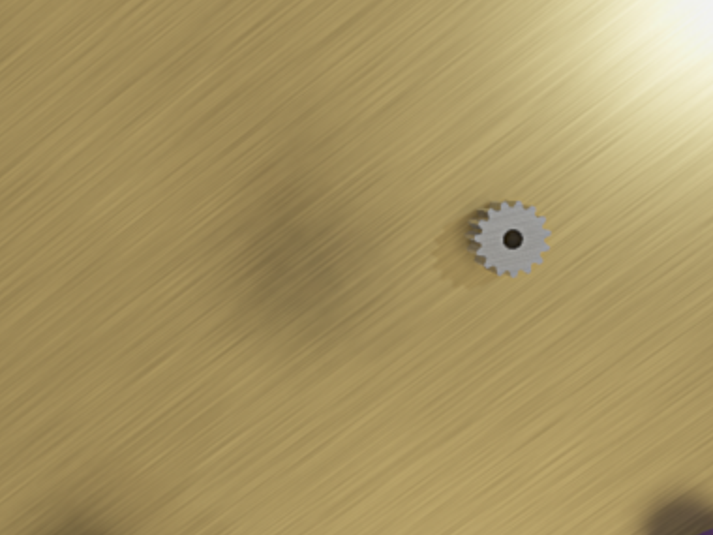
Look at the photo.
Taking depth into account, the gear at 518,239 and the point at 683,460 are 10.1cm apart.
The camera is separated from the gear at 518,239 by 26.0cm.
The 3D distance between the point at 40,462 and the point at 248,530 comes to 7.5cm.
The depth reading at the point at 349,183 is 26.8cm.
